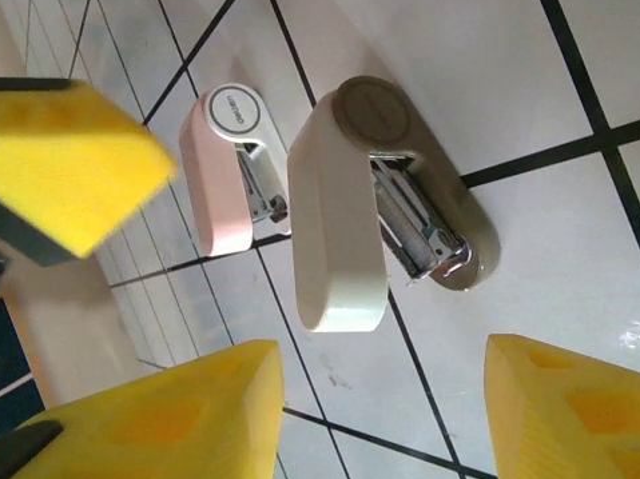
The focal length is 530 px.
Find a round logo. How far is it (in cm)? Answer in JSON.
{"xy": [234, 111], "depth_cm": 21.1}
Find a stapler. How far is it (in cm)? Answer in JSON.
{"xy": [368, 164], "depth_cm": 13.6}
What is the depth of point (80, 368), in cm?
70.8
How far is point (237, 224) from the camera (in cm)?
19.9
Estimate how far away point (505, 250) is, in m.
0.143
